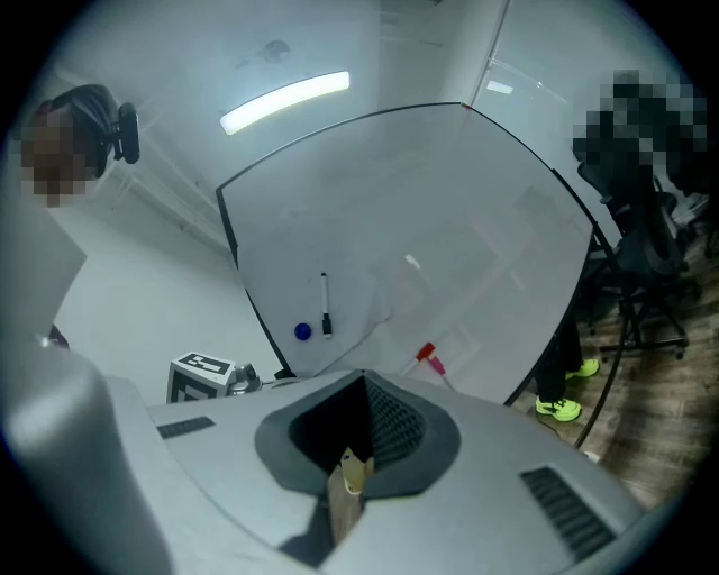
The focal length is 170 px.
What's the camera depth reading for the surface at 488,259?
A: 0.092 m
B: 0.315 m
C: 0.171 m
B: 0.315 m
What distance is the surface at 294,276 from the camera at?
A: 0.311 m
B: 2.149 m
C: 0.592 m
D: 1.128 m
A: 0.311 m
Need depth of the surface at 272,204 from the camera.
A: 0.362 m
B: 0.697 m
A: 0.362 m
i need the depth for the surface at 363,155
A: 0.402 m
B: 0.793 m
A: 0.402 m
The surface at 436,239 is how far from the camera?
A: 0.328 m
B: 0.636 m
A: 0.328 m
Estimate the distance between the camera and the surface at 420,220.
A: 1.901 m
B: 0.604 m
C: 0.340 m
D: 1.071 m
C: 0.340 m
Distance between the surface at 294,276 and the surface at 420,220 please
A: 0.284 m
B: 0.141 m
A: 0.284 m
